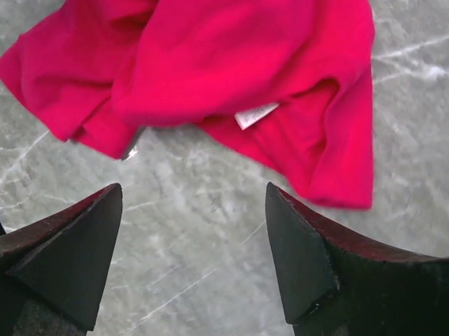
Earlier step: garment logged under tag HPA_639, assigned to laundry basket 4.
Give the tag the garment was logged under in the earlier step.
HPA_639

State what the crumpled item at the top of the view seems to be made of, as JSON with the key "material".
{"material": "fabric"}

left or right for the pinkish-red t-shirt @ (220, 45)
From what I can see, right.

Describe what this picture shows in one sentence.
A crumpled pinkish-red garment, which looks like a t-shirt, lies on a grey marbled surface, with two dark gripper fingers reaching in from the bottom corners.

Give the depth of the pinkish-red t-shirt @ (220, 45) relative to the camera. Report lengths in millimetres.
That's 236 millimetres.

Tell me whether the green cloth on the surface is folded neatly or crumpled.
The cloth is pinkish-red, not green, and it is crumpled.

